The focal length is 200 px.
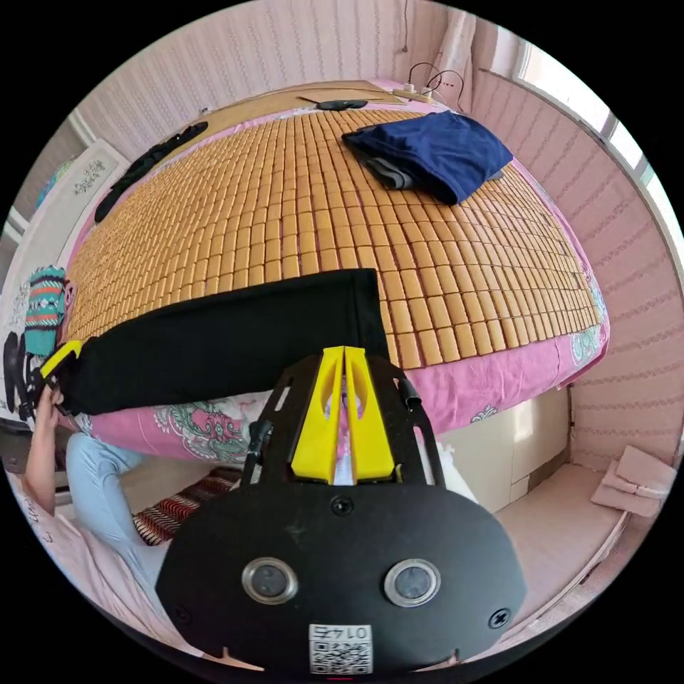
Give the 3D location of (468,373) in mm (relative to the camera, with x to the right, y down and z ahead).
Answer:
(126, 26, 178)

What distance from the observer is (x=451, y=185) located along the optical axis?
19.1 centimetres

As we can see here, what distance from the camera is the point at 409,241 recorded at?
208mm

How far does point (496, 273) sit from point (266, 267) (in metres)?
0.28

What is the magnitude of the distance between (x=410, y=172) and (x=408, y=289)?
18.2 centimetres

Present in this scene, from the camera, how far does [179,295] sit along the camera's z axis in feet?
0.68

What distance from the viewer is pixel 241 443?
0.18 meters

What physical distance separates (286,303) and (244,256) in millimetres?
95

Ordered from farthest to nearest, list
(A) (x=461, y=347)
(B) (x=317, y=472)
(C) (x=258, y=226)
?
1. (C) (x=258, y=226)
2. (A) (x=461, y=347)
3. (B) (x=317, y=472)

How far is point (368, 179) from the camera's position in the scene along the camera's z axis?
237 millimetres

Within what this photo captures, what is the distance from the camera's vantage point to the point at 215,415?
18.2 cm

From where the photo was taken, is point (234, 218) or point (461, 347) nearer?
point (461, 347)

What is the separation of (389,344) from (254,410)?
14.8 centimetres

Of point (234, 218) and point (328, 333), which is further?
point (234, 218)

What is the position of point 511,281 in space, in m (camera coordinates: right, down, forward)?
(0.217, -0.085, 0.194)

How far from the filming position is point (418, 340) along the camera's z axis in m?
0.19

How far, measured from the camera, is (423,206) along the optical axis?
219mm

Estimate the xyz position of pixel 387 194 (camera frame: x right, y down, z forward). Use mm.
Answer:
(61, -210, 225)

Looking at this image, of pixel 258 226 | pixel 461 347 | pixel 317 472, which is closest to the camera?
pixel 317 472

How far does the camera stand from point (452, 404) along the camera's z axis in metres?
0.18

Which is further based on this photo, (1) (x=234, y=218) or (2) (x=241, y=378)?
(1) (x=234, y=218)

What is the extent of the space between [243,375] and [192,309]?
0.347ft

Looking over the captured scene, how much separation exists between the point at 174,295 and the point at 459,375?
1.170ft
